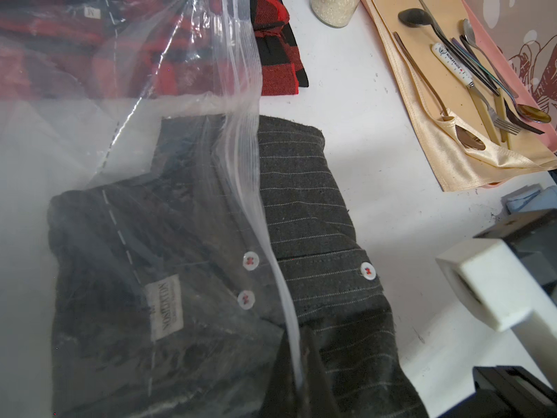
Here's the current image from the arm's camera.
Find the distance between pixel (372,221) and pixel (516,266). Use cm. A rough figure will do.
roughly 15 centimeters
Distance of pixel (427,374) from the lens? Use cm. A rough figure will do.
roughly 20 centimeters
Pixel (307,244) and pixel (516,266): which one is nearer to the camera?
pixel (516,266)
Determine whether pixel (288,195) is located at a distance greater than 13 centimeters from the camera.
yep
Find the distance between pixel (326,253) and the camera. Use cm. A rough figure will do.
roughly 17 centimeters
Which lies at a shorter distance from the camera: pixel (372,221) or pixel (292,356)?
pixel (292,356)
